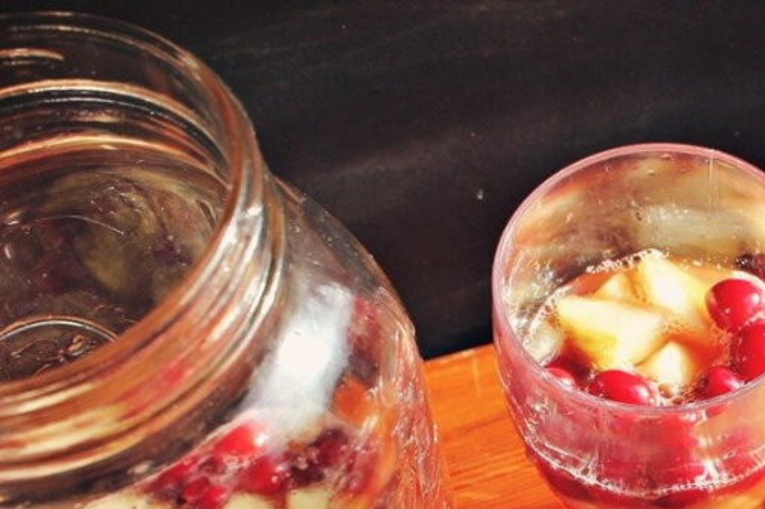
the diced apple chunk at [611, 331] distance from viewpoint = 541 millimetres
camera range to the point at [535, 84] = 633 millimetres
sensor-to-point at [168, 244] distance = 492 millimetres
the drinking glass at [681, 454] distance from viewpoint = 508 millimetres
distance from camera to the point at [562, 99] = 641 millimetres
the point at [693, 11] depth estimate = 629 millimetres
real distance the diced apple chunk at [611, 331] to the drinking glass at [681, 454] = 49 millimetres
